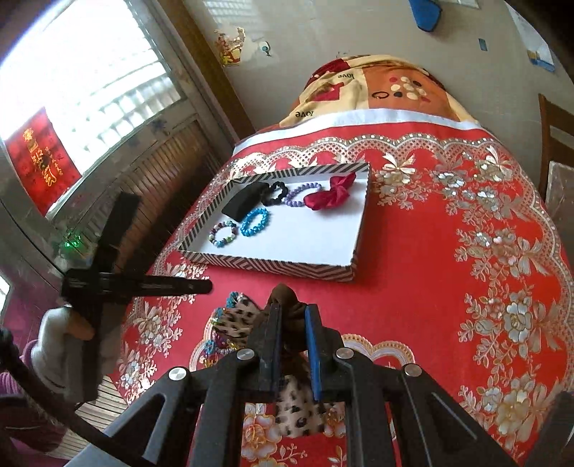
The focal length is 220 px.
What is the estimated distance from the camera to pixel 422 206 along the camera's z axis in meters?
0.29

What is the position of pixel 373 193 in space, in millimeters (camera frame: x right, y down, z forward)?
(144, -105, 348)

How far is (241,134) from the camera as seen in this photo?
0.85 meters

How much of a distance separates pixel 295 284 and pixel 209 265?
0.589 ft

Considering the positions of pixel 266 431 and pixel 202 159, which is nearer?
pixel 266 431

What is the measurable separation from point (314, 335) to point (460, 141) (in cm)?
50.4

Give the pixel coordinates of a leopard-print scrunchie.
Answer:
(238, 319)

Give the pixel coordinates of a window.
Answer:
[89, 89]

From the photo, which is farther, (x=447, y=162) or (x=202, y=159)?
(x=202, y=159)

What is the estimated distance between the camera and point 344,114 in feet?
1.47

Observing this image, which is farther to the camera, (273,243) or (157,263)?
(157,263)

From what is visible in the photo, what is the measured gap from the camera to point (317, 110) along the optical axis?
1.661ft

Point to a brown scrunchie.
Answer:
(285, 298)

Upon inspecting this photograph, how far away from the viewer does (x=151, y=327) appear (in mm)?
344

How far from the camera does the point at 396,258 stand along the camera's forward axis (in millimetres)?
258

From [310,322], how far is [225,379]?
0.167 feet

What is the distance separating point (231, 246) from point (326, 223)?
0.17 metres

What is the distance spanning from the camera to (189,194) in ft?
2.34

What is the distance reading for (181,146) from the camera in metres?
0.65

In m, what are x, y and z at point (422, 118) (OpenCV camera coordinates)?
(0.303, -0.309, 0.361)
